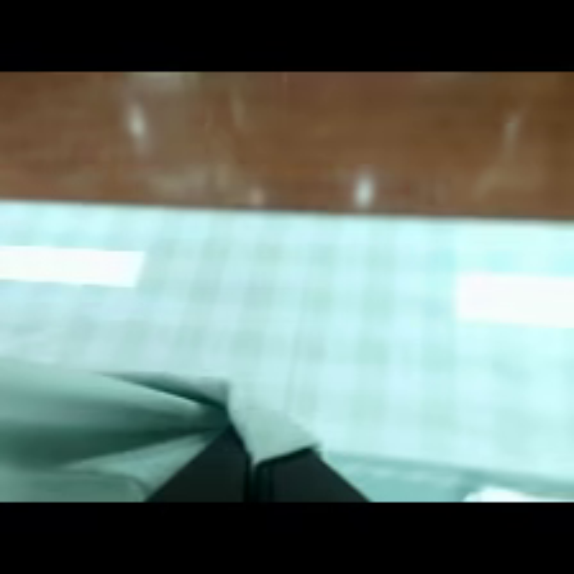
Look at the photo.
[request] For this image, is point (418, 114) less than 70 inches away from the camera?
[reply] Yes
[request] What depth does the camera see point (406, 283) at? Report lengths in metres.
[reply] Close to 0.747 metres.
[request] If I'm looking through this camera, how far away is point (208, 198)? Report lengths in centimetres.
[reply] 85.3 centimetres or so.
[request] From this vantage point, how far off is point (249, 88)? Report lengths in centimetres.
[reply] That's 81.9 centimetres.
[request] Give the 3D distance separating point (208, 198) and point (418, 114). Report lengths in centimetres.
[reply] It comes to 30.8 centimetres.
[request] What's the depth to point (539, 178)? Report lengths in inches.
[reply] Approximately 29.0 inches.
